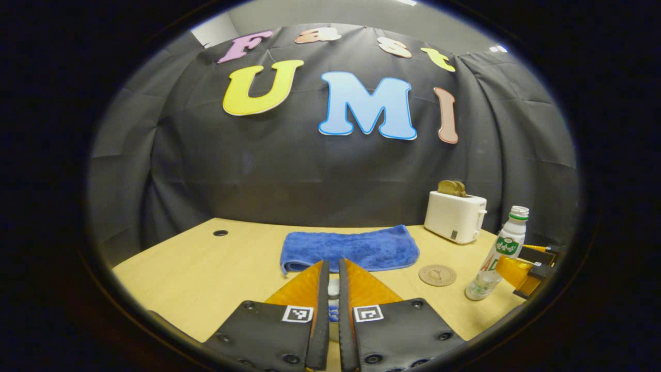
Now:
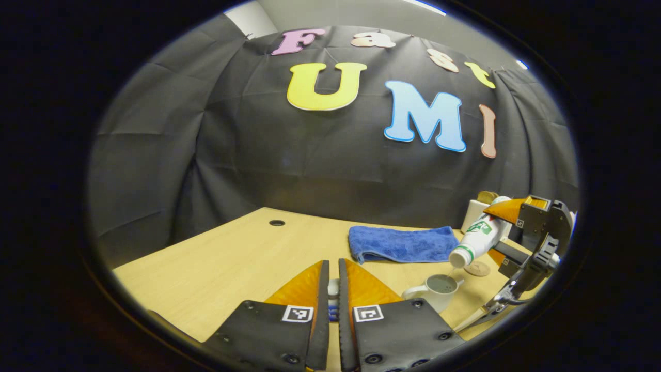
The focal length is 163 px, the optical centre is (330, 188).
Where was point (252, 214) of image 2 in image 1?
[200, 226]
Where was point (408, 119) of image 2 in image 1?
[345, 110]
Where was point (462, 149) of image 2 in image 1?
[413, 136]
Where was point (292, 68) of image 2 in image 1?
[232, 74]
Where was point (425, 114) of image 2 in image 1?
[366, 103]
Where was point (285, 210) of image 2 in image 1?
[233, 219]
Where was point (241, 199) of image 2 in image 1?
[195, 211]
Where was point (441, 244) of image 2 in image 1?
[390, 247]
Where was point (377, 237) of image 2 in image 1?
[311, 244]
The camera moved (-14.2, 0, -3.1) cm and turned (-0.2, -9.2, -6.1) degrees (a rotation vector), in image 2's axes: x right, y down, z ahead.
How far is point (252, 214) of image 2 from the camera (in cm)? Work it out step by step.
Same point in image 1: (200, 226)
Lens distortion: too large to triangulate
Depth by eye ≈ 62.9 cm
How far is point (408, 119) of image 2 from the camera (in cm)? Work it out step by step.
Same point in image 1: (345, 110)
Lens distortion: too large to triangulate
Depth by eye ≈ 58.6 cm
